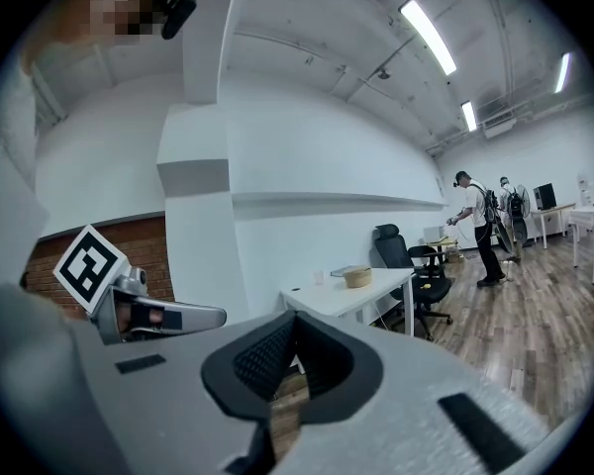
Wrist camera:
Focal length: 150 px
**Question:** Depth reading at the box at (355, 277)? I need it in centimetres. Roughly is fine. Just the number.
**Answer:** 86

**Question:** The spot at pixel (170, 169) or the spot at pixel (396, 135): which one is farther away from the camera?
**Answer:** spot at pixel (396, 135)

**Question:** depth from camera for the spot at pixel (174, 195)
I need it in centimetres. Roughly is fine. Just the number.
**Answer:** 74

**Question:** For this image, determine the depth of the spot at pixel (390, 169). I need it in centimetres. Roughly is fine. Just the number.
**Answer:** 191

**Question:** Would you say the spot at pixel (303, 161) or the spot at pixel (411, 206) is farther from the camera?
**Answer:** spot at pixel (411, 206)

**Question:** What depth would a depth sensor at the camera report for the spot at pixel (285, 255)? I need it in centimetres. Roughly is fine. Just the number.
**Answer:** 118

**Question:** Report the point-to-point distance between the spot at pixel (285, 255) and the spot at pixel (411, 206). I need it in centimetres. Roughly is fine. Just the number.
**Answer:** 263

